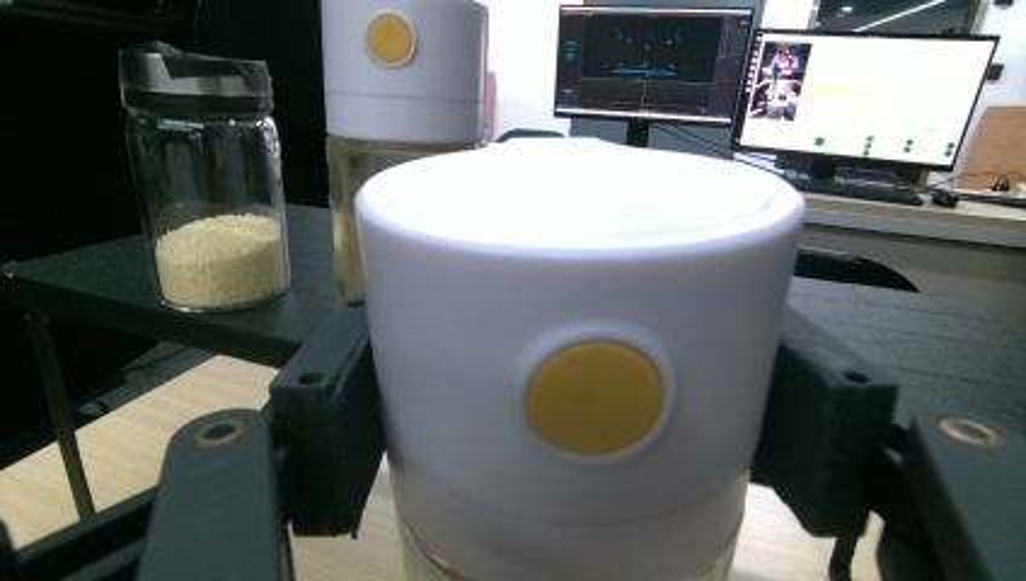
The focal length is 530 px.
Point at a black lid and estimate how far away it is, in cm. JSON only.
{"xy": [175, 81], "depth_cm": 19.8}
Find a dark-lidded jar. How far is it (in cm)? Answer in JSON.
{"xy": [202, 131], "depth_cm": 20.8}
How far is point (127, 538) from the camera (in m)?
0.061
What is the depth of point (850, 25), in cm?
367.8
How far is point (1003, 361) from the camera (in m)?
0.233
